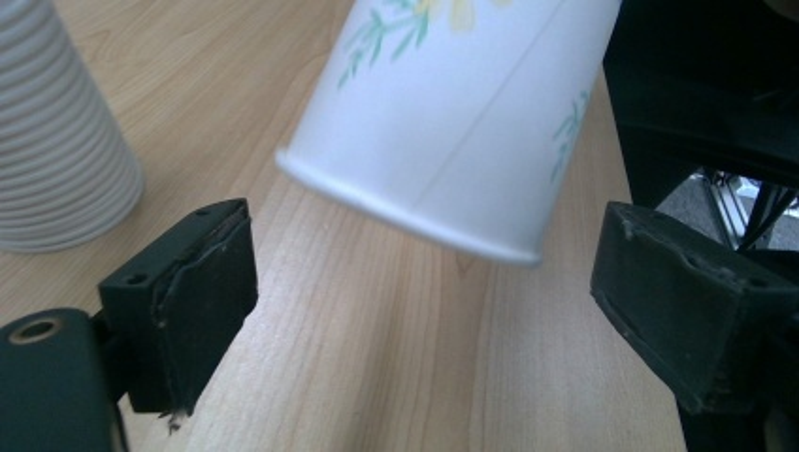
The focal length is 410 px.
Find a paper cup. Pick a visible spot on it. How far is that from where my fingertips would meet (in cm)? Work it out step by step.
Where the fingertips would meet: at (436, 233), depth ≈ 11.2 cm
Paper cup: at (70, 172), depth ≈ 16.9 cm
Ahead = object depth - fingertip depth = 16.9 - 11.2 = 5.7 cm
Right of the fingertips ≈ -14.7 cm
Down from the fingertips ≈ -2.4 cm
Distance = sqrt(ahead^2 + right^2 + down^2) = sqrt(5.7^2 + (-14.7)^2 + (-2.4)^2) = 15.9 cm
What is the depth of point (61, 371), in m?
0.053
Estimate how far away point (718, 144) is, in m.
0.327
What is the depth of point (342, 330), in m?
0.181
